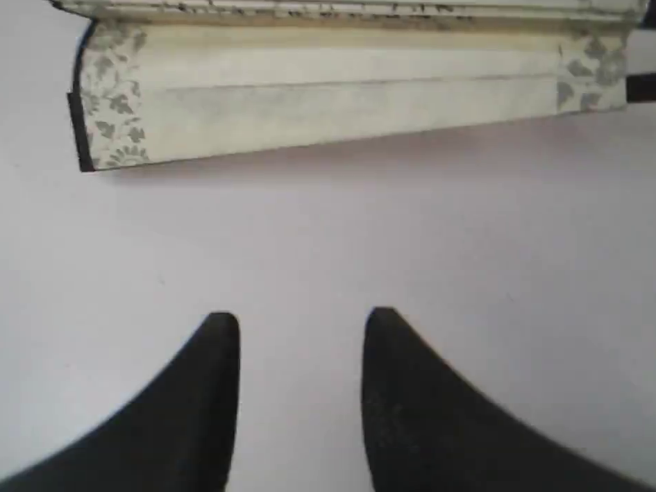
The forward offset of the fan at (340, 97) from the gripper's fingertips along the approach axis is 10.4 centimeters.
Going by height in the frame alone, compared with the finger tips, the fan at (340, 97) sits higher.
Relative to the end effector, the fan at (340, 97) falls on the right.
